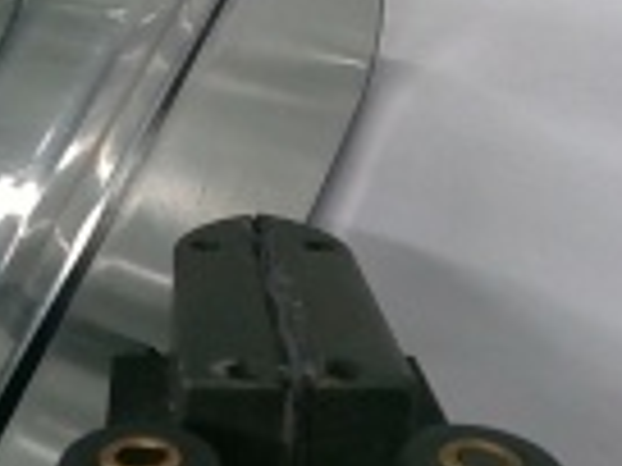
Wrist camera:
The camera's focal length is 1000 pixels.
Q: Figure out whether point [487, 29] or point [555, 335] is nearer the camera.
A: Point [555, 335]
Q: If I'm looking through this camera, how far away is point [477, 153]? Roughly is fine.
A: 130 mm
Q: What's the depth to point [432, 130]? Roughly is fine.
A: 133 mm
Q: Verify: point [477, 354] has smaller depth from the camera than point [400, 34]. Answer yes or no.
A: Yes
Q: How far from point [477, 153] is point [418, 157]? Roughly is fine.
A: 7 mm
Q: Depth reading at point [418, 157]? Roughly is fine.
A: 131 mm
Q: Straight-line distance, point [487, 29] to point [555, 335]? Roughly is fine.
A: 44 mm
